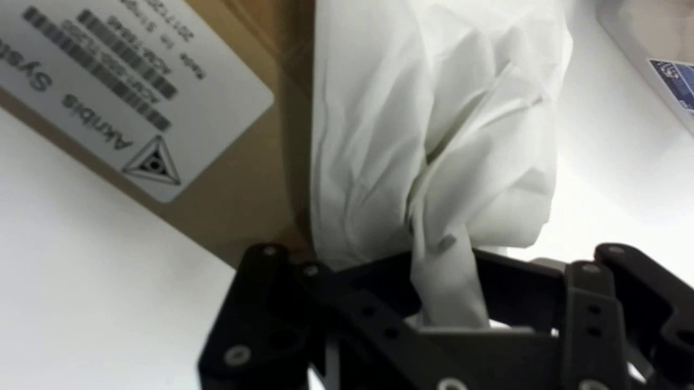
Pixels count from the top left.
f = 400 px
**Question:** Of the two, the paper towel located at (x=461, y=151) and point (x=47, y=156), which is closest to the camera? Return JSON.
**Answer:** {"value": "paper towel located at (x=461, y=151)"}

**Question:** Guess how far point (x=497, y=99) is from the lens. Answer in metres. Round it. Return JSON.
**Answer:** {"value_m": 0.13}

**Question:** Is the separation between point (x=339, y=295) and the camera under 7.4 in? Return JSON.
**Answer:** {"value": true}

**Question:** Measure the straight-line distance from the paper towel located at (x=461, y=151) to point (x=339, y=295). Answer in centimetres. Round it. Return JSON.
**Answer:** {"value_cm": 6}

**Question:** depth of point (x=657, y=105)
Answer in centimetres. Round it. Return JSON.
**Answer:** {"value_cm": 27}

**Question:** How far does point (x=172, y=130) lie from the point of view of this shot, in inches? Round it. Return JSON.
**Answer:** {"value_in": 5}

